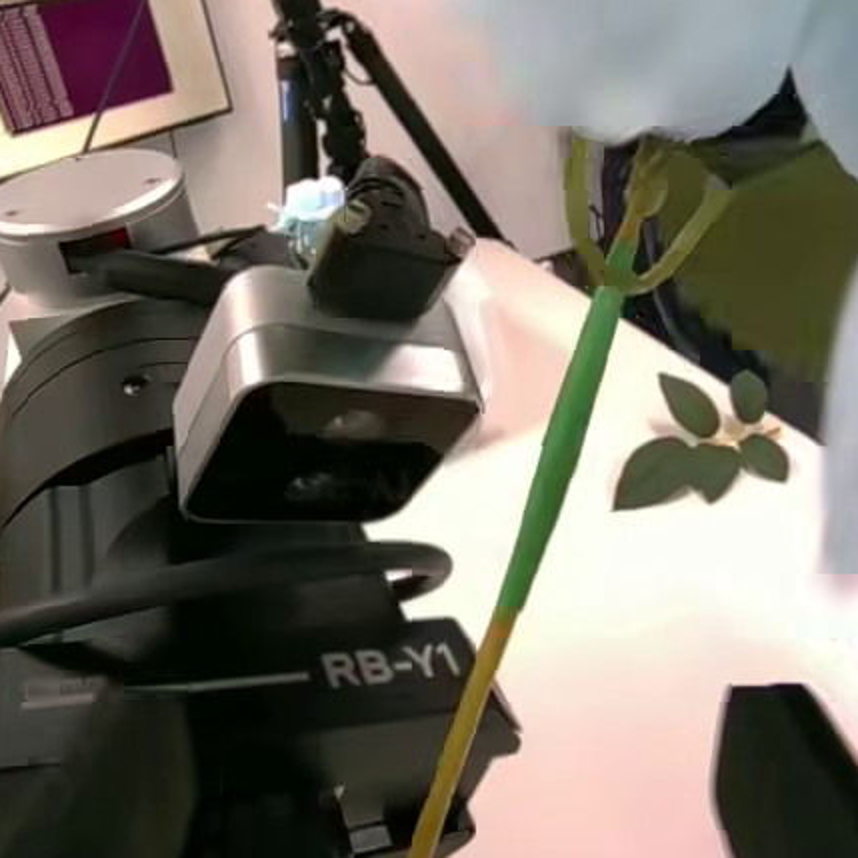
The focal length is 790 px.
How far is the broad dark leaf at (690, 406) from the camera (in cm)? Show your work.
Actual size ≈ 5.5 cm
Edges: (661, 377), (714, 430)
Size in pixels = √((714 - 661)² + (430 - 377)²) = 75 px
Distance = focal length · actual size / size in pixels = 790 · 5.5 / 75 = 57.9 cm
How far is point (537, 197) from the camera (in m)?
2.465
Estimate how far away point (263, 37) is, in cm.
206.2
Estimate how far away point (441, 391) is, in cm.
13.1
